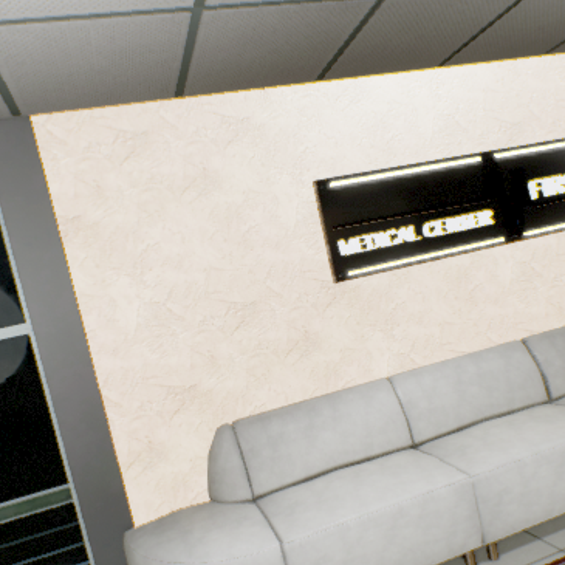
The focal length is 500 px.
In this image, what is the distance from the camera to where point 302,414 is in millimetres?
3347

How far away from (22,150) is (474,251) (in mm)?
3293

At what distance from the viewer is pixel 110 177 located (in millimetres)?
3279

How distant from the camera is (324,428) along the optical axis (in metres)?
3.32

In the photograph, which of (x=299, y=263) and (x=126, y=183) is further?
(x=299, y=263)

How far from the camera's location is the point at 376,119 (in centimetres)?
390

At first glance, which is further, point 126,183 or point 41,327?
point 126,183

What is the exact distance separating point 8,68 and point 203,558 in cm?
272

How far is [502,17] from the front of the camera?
11.3ft

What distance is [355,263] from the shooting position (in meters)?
3.70

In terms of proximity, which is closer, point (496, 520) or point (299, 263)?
point (496, 520)

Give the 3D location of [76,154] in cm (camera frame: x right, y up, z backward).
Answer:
(-133, 80, -323)

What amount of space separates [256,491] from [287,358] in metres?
0.95

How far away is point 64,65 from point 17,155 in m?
0.73

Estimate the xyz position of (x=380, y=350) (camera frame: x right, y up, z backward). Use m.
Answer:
(0.73, -0.54, -3.76)

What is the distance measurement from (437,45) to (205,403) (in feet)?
9.53

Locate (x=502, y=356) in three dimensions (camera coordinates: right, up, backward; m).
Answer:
(1.69, -0.60, -3.87)

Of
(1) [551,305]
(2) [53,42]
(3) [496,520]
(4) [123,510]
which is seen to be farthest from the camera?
(1) [551,305]

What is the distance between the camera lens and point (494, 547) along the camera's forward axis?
2936mm

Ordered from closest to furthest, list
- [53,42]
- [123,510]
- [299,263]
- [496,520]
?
[53,42]
[496,520]
[123,510]
[299,263]

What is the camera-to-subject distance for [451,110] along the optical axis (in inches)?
161

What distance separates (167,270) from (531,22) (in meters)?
2.96

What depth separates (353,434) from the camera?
132 inches
